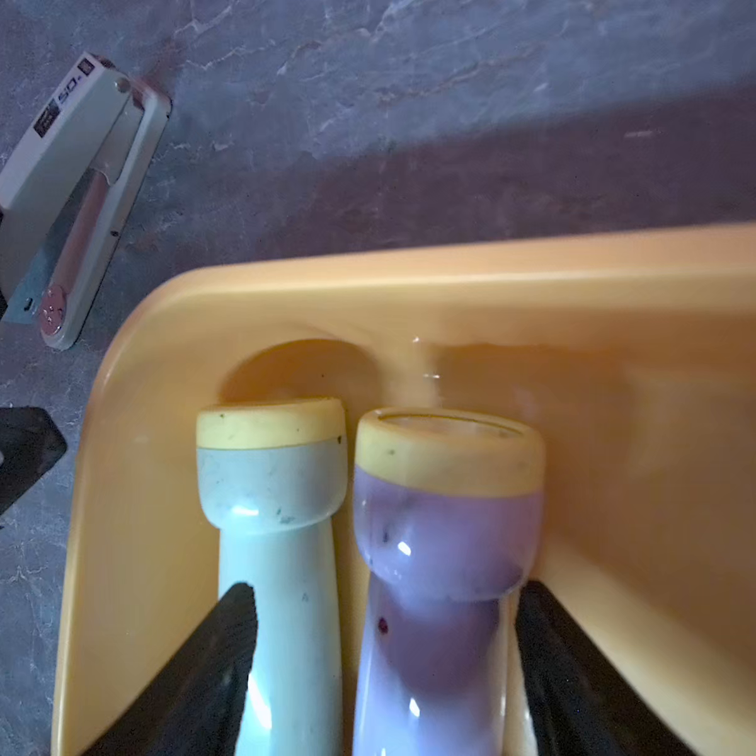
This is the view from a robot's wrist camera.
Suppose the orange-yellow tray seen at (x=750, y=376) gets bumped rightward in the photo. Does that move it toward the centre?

no

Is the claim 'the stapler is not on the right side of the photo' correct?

yes

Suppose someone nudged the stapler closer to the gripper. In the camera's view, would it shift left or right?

right

